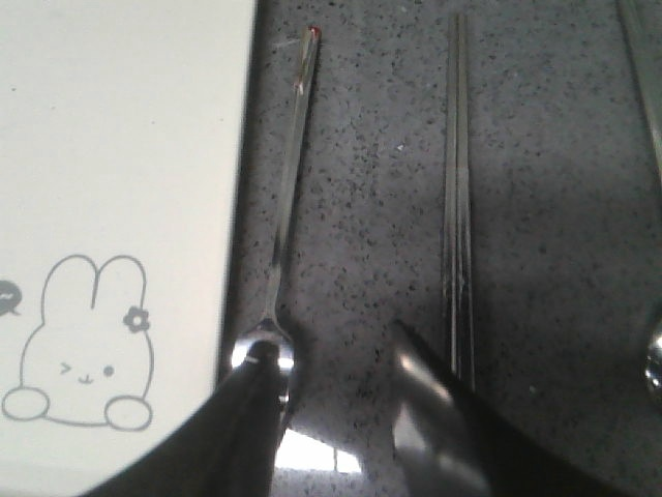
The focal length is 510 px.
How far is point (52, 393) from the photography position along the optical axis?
0.218 m

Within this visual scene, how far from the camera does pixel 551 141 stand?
220 millimetres

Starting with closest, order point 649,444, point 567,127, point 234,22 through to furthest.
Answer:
point 649,444 → point 567,127 → point 234,22

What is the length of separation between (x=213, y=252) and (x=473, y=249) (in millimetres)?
112

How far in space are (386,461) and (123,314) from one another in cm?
12.6

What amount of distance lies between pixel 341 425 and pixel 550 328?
0.301ft

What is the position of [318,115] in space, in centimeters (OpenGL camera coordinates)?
(-0.5, 5.6, -23.4)

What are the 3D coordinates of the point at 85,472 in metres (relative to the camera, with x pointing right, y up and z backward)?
(-0.099, -0.097, -0.210)

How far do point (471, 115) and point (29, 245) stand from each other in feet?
0.682

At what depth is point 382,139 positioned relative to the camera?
229 millimetres

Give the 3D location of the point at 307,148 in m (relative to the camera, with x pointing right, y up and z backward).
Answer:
(-0.009, 0.040, -0.232)

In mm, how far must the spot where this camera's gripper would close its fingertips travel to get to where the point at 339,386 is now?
97

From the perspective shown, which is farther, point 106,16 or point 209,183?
point 106,16

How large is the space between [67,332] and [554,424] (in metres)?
0.204

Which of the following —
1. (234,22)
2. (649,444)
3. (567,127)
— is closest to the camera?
(649,444)

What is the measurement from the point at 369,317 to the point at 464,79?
113 mm

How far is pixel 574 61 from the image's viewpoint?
226 millimetres

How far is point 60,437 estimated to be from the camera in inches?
8.45

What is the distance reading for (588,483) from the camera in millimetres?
63

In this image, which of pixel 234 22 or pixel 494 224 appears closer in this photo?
pixel 494 224

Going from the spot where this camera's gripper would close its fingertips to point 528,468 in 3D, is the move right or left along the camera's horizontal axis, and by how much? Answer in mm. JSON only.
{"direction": "right", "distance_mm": 23}

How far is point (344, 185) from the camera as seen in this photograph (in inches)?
8.89

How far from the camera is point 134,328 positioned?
22.0cm

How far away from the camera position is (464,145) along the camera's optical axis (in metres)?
0.221

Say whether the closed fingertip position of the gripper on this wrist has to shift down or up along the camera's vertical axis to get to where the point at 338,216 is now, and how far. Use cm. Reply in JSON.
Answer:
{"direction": "up", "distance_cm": 4.1}

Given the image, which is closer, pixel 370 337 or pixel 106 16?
pixel 370 337

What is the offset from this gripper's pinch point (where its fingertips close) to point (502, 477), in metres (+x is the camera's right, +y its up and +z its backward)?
(0.019, 0.002, 0.053)
